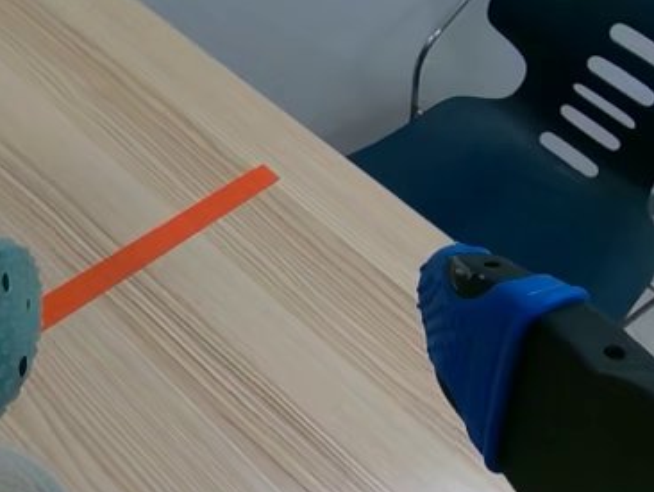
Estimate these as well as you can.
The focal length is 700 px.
Which is the far one, the spot at (392, 8) or the spot at (172, 229)? the spot at (392, 8)
Which is the far one, the spot at (410, 483) or the spot at (579, 415)? the spot at (410, 483)
Which is the far one, the spot at (374, 480) or the spot at (436, 16)? the spot at (436, 16)
So how far away from us is the spot at (83, 254) in this picture? (Unit: cm) A rough figure will do. Spell it out. forty-five centimetres
What is the distance between the spot at (579, 415) and the spot at (83, 254), measured point to point? (Unit: cm) A rough figure will do. Spell it out. forty-one centimetres
